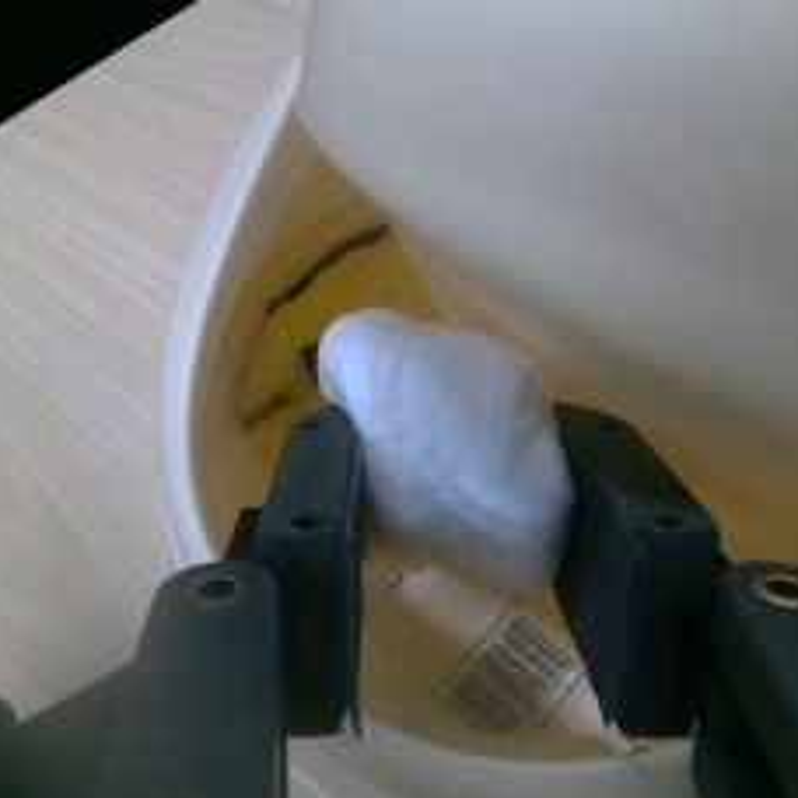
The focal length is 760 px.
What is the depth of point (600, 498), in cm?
8.5
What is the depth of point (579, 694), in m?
0.220
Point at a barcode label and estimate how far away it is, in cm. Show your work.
Location: (519, 673)
Opposite edges: (473, 727), (547, 639)
Span in pixels = √((547 − 473)² + (727 − 639)²) = 115 px
Real span ≈ 3.4 cm
Depth = focal length × real span / span in pixels = 760 × 3.4 / 115 = 22.5 cm
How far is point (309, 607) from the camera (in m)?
0.075
